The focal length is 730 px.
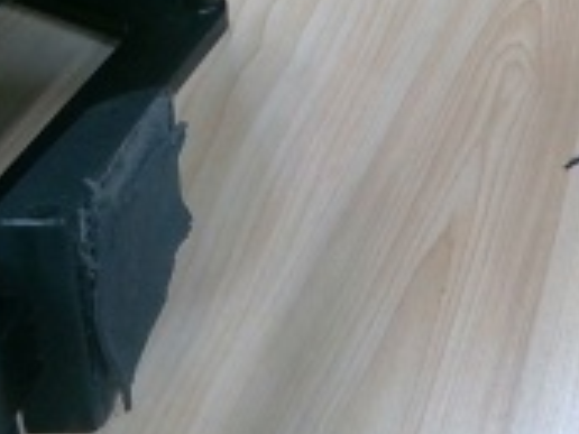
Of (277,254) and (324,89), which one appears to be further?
(324,89)

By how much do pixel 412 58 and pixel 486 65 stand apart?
0.114 ft

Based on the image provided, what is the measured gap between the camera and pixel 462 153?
298 millimetres

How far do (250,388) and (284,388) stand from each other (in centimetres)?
1.1

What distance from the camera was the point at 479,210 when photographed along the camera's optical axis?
282 mm

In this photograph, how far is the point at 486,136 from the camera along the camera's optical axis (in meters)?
0.303

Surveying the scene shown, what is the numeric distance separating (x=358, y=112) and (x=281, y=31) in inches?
2.32

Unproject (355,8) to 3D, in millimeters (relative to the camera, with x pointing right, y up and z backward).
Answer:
(32, 101, -345)

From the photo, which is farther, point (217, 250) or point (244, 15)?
point (244, 15)

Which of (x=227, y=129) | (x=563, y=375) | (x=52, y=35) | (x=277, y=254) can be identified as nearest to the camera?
(x=563, y=375)

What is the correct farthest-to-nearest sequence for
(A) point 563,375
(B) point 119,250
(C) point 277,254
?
(C) point 277,254
(A) point 563,375
(B) point 119,250

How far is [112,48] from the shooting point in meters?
0.324

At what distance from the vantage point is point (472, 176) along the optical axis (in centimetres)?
29.2

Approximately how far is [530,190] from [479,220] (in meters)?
0.028

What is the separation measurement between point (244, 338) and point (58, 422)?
0.164 meters

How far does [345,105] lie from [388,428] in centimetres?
13.7

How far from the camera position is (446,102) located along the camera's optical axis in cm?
31.3

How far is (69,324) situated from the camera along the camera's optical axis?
0.080 metres

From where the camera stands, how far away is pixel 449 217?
0.919 ft

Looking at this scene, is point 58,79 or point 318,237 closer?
point 318,237

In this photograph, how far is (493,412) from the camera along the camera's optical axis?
0.780 feet

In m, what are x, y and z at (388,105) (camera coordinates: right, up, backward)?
(0.043, 0.048, -0.311)

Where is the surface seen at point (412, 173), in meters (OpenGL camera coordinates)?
(0.050, 0.018, -0.291)
